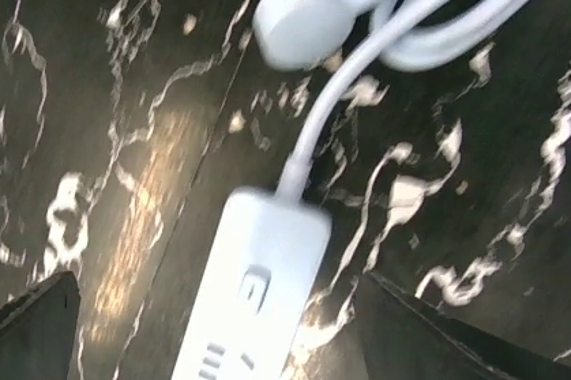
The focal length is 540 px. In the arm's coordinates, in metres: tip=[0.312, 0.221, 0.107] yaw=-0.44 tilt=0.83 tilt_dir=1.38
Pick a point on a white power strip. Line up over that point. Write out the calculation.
White power strip: at (269, 243)
Spot straight below the gripper: (262, 252)
Offset right in the image ≈ 0.003 m
Offset up in the image ≈ 0.004 m
Image right, in the arm's axes = (cos(yaw), sin(yaw)) = (cos(-0.44), sin(-0.44)) = (0.905, -0.426)
Image up, in the arm's axes = (-sin(yaw), cos(yaw)) = (0.426, 0.905)
Move = offset right × image right + offset up × image up = 0.003 × (0.905, -0.426) + 0.004 × (0.426, 0.905) = (0.004, 0.002) m
Goal = tip + move = (0.312, 0.221) + (0.004, 0.002) = (0.316, 0.223) m
Length of the move = √(0.004² + 0.002²) = 0.004 m
Lined up before the move (within 0.02 m)? 0.004 < 0.02, so yes
